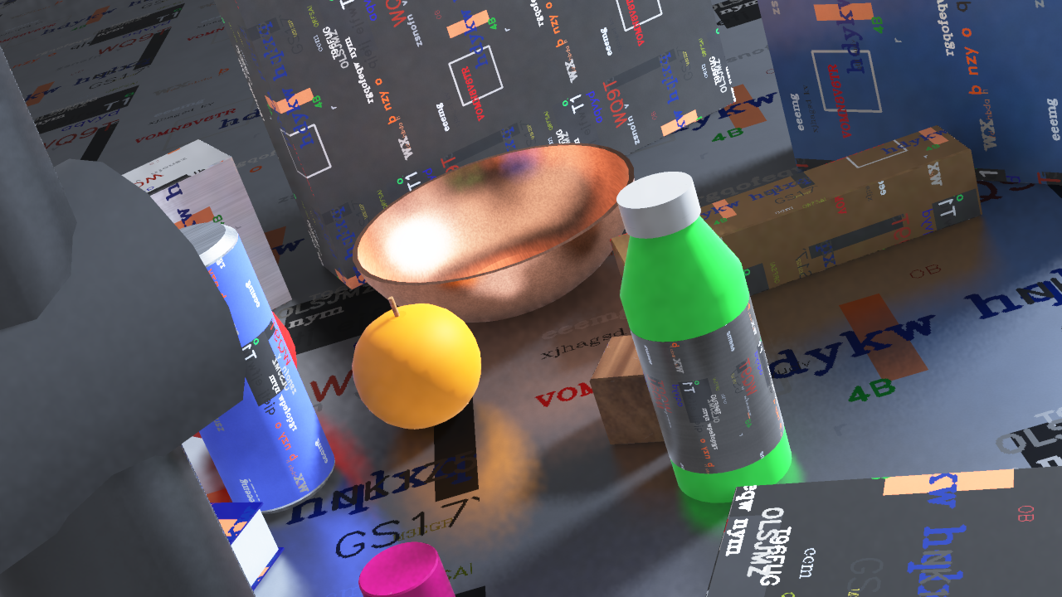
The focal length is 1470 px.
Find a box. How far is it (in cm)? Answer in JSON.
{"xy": [844, 209], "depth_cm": 73.2}
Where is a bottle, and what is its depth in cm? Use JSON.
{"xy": [699, 343], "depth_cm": 56.5}
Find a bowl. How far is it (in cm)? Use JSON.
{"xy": [499, 231], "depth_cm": 87.9}
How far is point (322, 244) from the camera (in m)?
0.914
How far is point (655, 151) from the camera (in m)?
0.948
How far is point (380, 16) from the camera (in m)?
0.855
